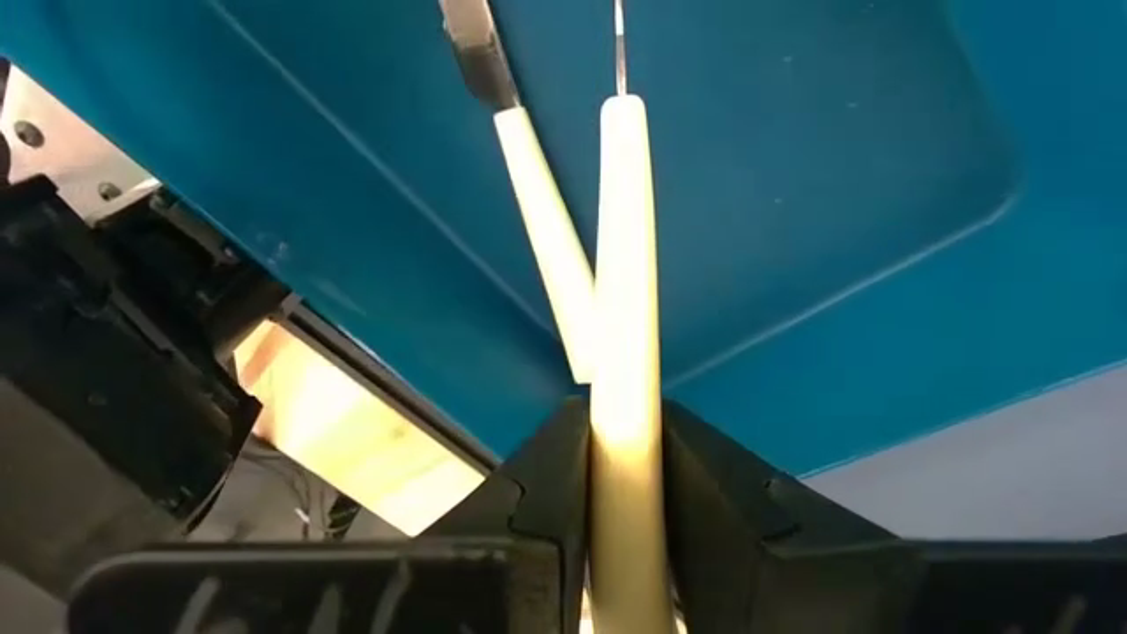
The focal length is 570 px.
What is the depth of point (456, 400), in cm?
19.6
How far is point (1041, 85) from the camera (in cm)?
14.8
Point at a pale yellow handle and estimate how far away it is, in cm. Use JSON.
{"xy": [560, 258], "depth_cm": 19.3}
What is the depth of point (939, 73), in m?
0.16
